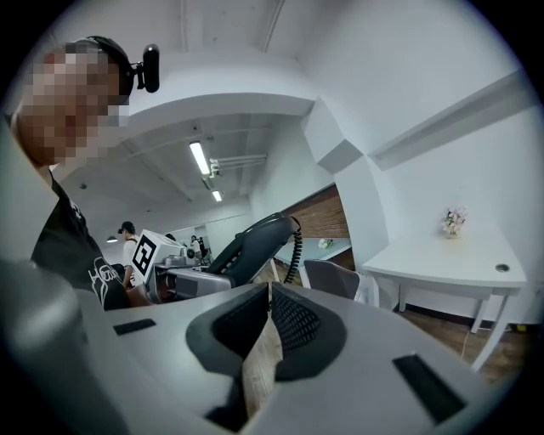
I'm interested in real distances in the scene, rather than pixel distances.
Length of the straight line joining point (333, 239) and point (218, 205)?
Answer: roughly 467.2 centimeters
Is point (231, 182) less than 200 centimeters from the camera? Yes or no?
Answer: no
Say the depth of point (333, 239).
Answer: roughly 159.3 centimeters
